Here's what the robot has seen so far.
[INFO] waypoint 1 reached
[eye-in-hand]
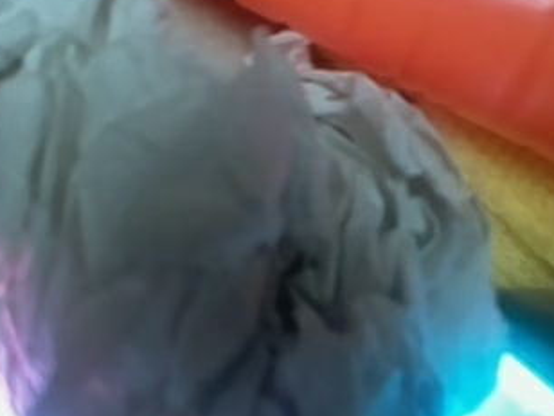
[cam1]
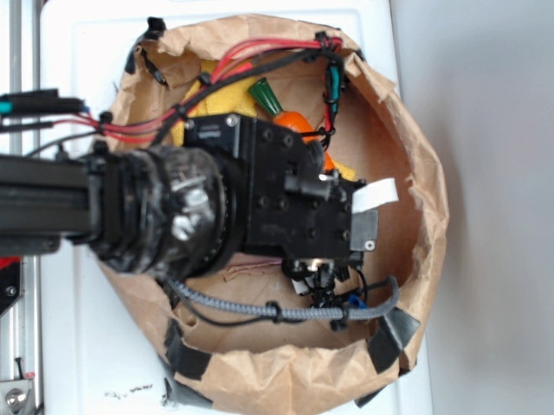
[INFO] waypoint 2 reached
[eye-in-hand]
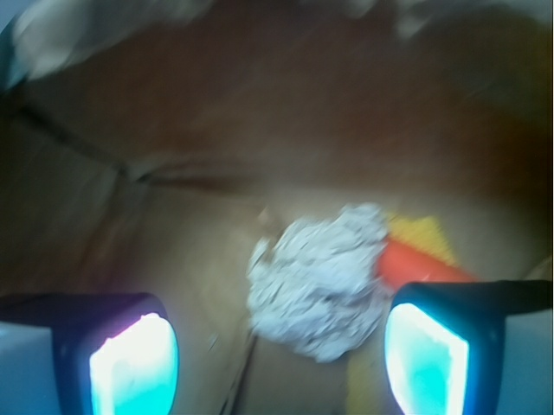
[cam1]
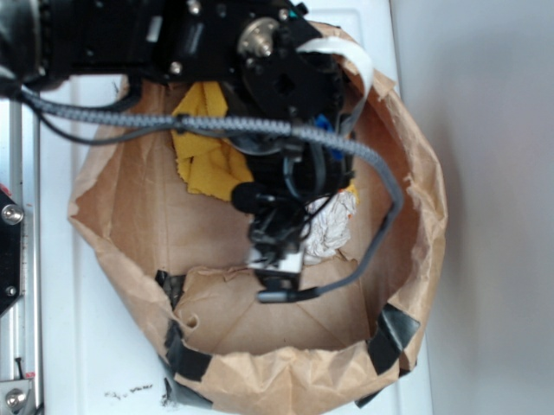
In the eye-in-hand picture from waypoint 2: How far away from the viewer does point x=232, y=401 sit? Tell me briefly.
It's roughly 13.4 centimetres from the lens.
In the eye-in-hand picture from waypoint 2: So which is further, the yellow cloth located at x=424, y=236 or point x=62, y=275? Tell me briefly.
That would be point x=62, y=275.
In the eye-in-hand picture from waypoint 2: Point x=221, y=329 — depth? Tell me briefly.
Point x=221, y=329 sits about 14.3 centimetres away.
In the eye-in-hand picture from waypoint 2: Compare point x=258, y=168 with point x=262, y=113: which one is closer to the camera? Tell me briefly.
Looks like point x=262, y=113.
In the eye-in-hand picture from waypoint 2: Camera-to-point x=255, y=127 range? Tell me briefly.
About 13.9 centimetres.
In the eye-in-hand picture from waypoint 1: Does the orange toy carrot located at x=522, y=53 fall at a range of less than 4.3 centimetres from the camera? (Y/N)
N
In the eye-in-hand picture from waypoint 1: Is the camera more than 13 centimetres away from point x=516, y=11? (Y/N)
N
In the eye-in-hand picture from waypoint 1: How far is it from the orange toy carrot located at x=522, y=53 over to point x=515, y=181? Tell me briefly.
2.2 centimetres
